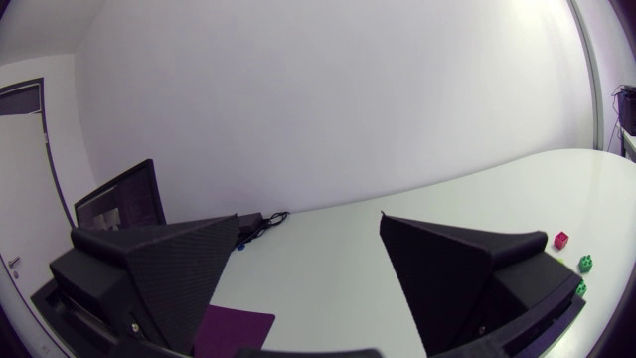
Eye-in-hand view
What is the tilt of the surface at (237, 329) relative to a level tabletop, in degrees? 1
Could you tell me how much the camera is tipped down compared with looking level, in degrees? 17
